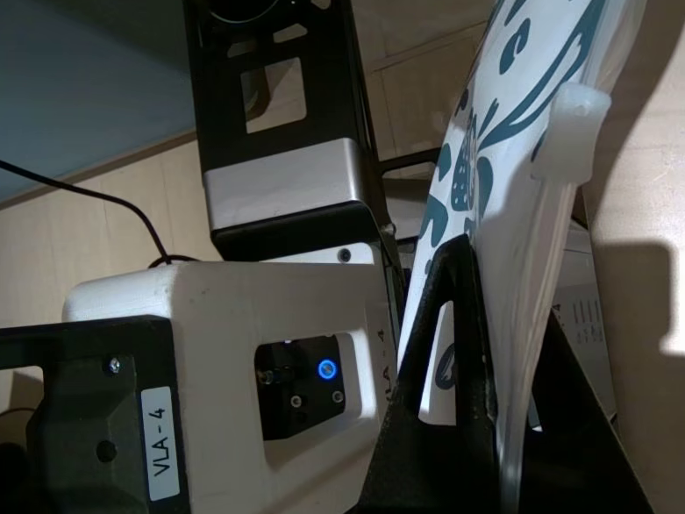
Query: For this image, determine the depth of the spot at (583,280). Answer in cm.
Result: 28 centimetres.
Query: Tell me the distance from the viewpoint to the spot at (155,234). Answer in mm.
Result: 1529 millimetres.
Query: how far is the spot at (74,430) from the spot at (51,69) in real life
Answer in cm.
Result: 108 centimetres.
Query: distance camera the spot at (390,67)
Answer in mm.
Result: 1246 millimetres.
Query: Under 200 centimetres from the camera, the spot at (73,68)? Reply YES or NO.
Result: YES.
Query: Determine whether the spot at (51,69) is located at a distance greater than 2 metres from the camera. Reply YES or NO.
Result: NO.
